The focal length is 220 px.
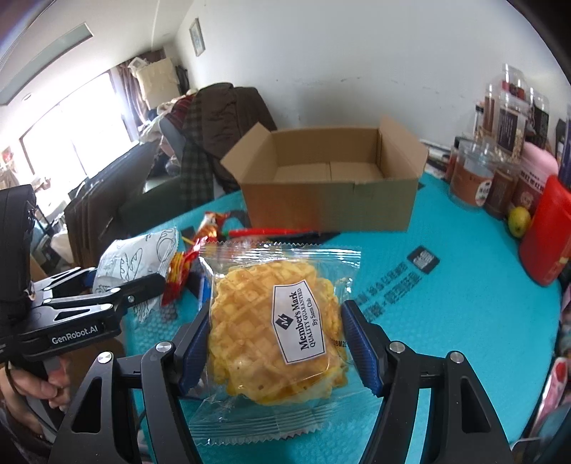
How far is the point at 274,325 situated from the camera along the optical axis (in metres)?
0.093

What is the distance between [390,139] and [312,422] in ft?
1.349

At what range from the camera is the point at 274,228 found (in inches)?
12.27

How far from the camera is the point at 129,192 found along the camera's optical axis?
907 millimetres

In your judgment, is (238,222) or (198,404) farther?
(238,222)

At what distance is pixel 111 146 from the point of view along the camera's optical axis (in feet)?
8.131

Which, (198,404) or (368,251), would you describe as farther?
(368,251)

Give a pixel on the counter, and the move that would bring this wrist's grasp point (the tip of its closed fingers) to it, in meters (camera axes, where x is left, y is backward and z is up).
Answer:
[464, 307], offset (-0.208, -0.050, -0.037)

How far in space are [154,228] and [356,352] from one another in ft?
1.330

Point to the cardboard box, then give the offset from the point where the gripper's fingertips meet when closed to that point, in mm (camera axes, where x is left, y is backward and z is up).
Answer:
(328, 200), offset (-56, -130, 89)

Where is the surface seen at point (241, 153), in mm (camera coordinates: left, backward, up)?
(60, -302, 133)

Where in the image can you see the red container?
(546, 232)

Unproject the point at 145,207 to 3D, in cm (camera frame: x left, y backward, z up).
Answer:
(63.9, -88.4, 16.9)

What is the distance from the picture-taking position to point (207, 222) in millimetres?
318

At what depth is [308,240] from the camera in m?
0.295

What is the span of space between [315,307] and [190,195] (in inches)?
30.63

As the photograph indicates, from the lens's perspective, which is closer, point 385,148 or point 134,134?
point 385,148

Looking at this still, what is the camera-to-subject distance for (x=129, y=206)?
844 mm

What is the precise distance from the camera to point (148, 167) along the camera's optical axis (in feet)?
3.493

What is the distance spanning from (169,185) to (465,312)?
1.082 m
